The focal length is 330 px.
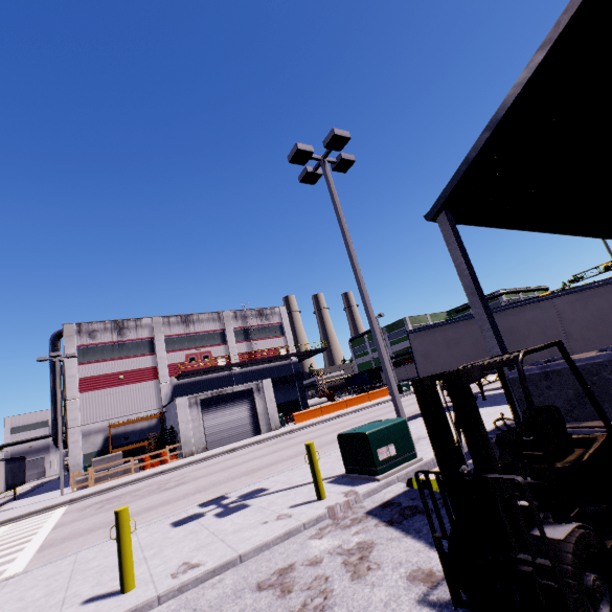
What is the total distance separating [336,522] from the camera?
20.8 feet

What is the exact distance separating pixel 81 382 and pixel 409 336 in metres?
31.7

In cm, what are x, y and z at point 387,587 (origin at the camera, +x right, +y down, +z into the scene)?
(97, 331, 399)

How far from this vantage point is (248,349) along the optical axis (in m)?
42.5

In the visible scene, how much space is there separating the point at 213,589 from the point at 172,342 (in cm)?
3628

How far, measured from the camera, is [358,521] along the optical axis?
6.12 m

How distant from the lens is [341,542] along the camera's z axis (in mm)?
5477

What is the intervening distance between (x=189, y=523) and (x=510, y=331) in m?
13.7

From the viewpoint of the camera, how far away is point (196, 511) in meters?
9.49

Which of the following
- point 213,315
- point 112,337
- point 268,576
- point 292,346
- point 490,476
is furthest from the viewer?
point 292,346

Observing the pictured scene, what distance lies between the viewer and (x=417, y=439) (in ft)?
35.8

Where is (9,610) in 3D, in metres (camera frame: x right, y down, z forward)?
(-5.11, 5.26, 6.07)

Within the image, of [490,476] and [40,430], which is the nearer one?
[490,476]

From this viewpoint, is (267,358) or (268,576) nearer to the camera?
(268,576)

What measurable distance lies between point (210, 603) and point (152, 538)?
13.8 ft

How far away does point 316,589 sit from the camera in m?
4.36

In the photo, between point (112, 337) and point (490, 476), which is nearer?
point (490, 476)

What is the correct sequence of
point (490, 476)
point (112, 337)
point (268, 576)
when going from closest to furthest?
point (490, 476), point (268, 576), point (112, 337)

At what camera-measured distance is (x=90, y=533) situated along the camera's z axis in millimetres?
11586

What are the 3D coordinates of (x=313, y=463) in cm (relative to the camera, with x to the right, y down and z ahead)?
(17, 355, 759)

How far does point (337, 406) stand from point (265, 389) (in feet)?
27.9

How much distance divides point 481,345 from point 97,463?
27448mm

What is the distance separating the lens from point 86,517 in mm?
14750
